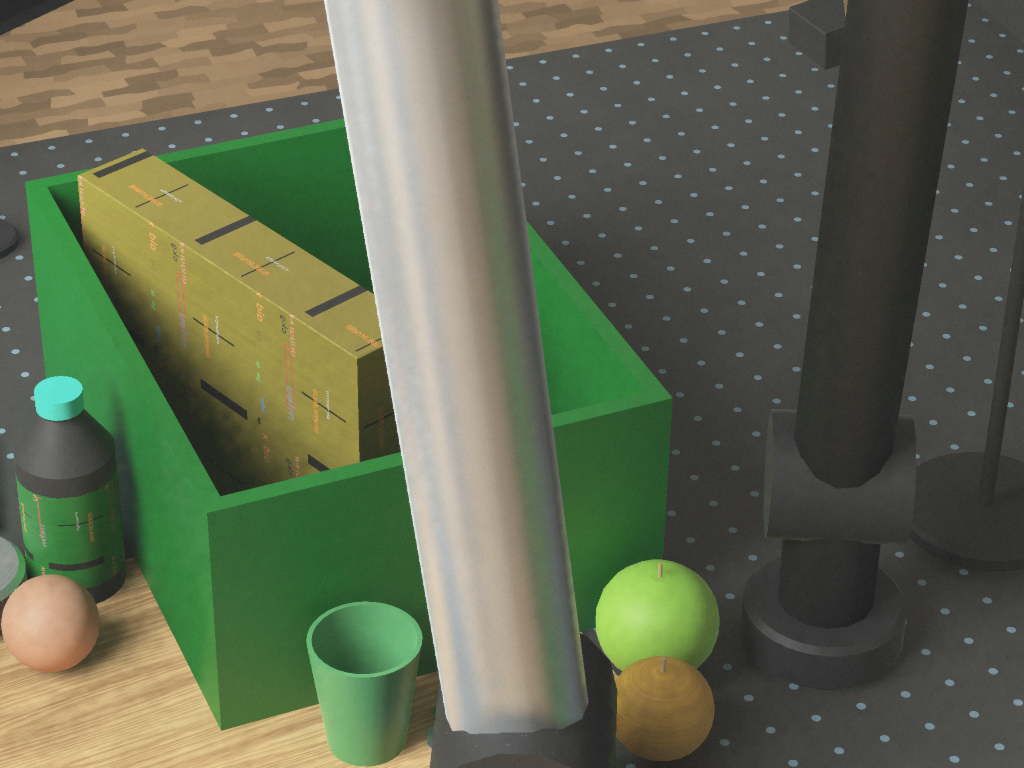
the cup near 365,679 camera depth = 5.1 ft
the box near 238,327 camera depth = 5.6 ft
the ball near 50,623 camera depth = 5.4 ft
